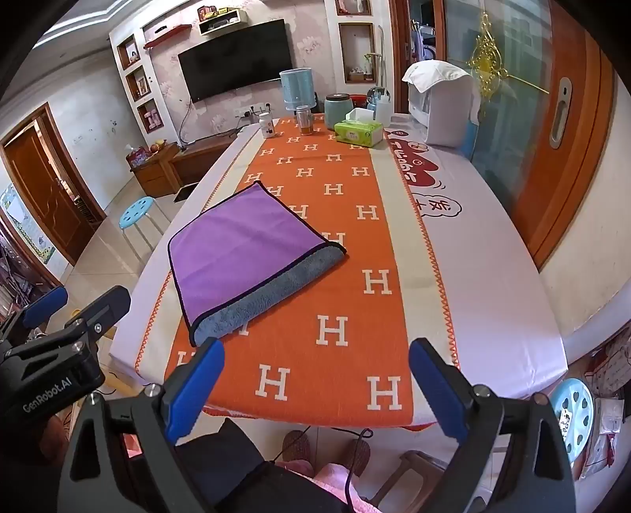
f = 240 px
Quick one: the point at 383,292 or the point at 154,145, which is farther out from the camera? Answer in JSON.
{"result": "point at 154,145"}

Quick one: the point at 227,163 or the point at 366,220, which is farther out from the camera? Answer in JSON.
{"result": "point at 227,163"}

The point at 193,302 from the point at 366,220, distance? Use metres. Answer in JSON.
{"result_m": 0.360}

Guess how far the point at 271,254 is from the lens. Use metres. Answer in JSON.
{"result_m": 0.430}

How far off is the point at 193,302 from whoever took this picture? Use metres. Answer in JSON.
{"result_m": 0.386}

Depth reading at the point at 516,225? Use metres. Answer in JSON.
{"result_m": 0.435}

